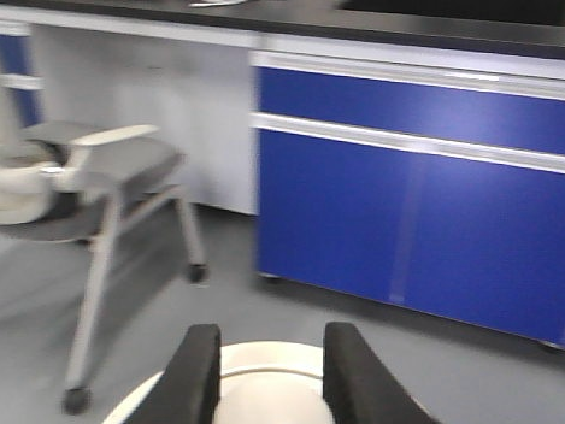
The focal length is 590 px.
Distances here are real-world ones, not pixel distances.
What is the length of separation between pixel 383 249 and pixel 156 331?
62.6cm

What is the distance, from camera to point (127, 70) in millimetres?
1911

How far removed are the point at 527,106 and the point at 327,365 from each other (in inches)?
45.85

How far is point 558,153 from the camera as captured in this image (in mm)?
1178

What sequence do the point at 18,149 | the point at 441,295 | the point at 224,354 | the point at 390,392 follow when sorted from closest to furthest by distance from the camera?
1. the point at 390,392
2. the point at 224,354
3. the point at 18,149
4. the point at 441,295

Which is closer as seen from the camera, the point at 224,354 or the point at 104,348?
the point at 224,354

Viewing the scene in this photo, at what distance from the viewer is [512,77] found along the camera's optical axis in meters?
1.144

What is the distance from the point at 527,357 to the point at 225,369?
1.498 metres

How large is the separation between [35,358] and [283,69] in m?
0.929

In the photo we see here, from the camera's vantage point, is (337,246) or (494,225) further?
(337,246)

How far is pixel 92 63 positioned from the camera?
1805mm

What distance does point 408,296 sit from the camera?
1.496 m

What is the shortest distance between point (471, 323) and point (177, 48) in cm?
114.0

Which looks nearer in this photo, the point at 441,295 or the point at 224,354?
the point at 224,354

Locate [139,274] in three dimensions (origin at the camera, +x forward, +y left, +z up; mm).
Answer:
(1768, 428, -186)

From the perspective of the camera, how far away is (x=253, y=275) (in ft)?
5.769

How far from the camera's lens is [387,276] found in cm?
149.1

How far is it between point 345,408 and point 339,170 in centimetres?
130.4

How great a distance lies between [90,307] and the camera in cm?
130.6

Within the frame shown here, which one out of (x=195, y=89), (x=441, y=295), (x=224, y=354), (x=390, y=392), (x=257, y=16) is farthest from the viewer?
(x=195, y=89)

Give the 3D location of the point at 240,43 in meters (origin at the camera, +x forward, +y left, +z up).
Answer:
(1.324, 0.093, 0.372)

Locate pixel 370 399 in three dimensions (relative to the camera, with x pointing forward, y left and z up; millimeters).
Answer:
(88, -13, -28)

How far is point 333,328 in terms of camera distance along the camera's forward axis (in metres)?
0.116
